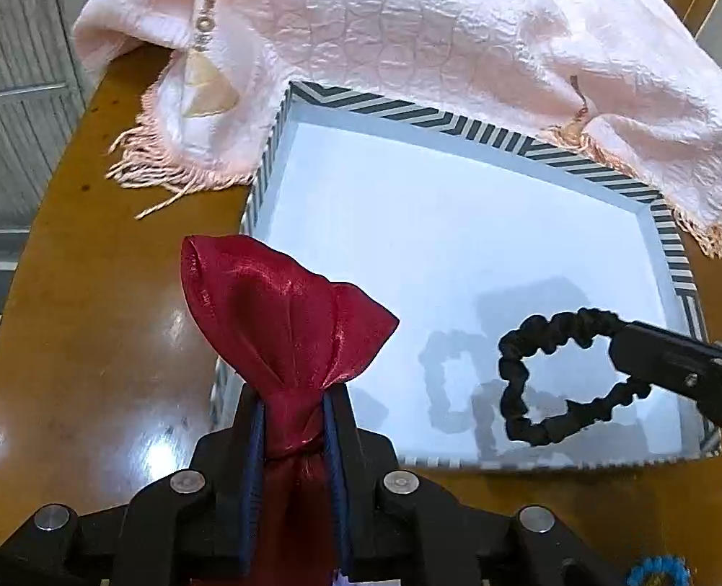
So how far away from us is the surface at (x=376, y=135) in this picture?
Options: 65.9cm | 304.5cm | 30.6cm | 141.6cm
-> 30.6cm
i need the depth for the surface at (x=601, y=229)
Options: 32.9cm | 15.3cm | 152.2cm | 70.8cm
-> 32.9cm
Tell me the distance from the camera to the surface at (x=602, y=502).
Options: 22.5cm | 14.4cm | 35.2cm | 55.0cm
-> 22.5cm
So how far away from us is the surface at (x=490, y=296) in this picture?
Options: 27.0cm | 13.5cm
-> 27.0cm
